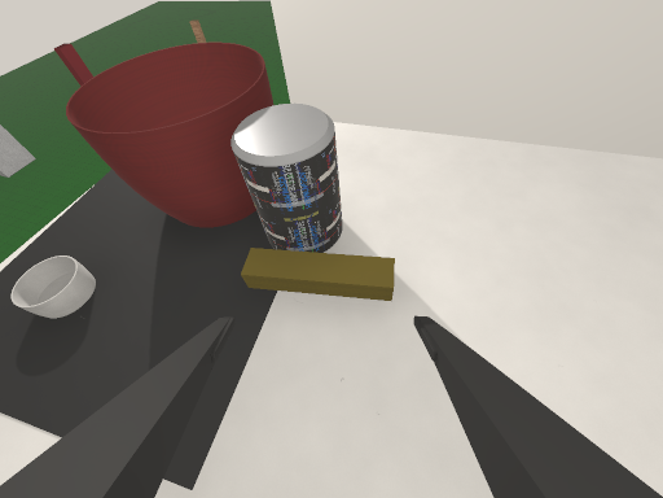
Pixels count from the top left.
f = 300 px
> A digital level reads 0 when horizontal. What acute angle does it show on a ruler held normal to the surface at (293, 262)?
90 deg.
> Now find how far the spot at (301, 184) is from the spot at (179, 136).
0.093 m.
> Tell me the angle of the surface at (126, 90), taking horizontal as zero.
88 deg.
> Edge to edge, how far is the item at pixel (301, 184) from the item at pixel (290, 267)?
0.004 m.
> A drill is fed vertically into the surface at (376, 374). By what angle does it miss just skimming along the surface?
90 deg.
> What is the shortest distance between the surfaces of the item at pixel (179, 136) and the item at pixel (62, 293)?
0.078 m.
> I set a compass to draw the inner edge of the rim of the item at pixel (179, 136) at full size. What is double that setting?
0.158 m.
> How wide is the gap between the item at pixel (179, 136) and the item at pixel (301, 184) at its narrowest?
0.006 m.
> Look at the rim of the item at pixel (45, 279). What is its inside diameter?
0.049 m.
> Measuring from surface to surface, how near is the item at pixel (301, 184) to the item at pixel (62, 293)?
0.162 m.
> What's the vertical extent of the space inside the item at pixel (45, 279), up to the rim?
0.021 m.
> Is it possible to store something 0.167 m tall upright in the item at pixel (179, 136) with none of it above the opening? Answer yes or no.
No.
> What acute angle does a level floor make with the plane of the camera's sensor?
38 deg.
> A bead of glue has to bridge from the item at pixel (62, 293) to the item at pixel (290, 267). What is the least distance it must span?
0.143 m.
